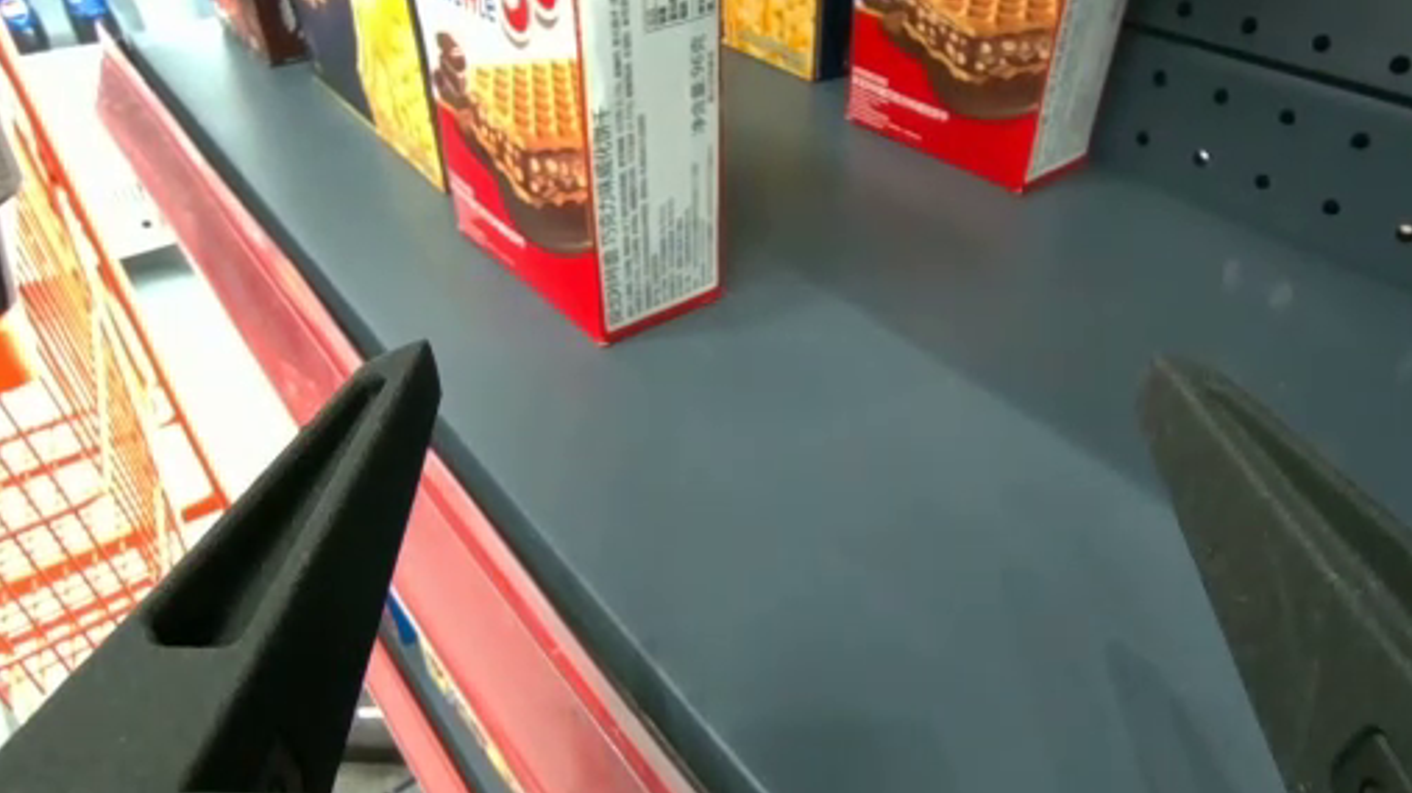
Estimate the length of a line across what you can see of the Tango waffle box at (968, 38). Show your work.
True size ≈ 10.2 cm
Edges: (853, 30), (1111, 48)
Size in the image = √((1111 - 853)² + (48 - 30)²) = 259 px
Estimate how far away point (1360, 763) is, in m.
0.080
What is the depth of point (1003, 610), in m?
0.204
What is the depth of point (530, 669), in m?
0.200
